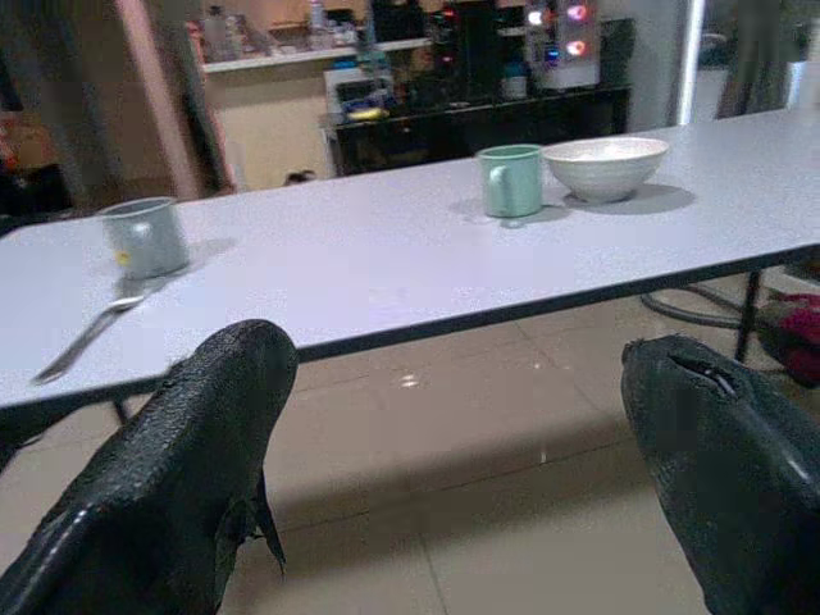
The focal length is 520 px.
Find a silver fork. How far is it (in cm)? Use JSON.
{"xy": [132, 291], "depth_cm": 57.4}
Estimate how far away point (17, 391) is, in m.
0.400
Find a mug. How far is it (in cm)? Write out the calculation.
Position in the image: (146, 240)
Opposite edges: (112, 246), (179, 229)
Size in pixels = sqrt((179 - 112)^2 + (246 - 229)^2) = 69 px
Actual size ≈ 7.7 cm
Depth = focal length * actual size / size in pixels = 520 * 7.7 / 69 = 58.0 cm
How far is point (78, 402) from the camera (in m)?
0.390
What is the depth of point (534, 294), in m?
0.460
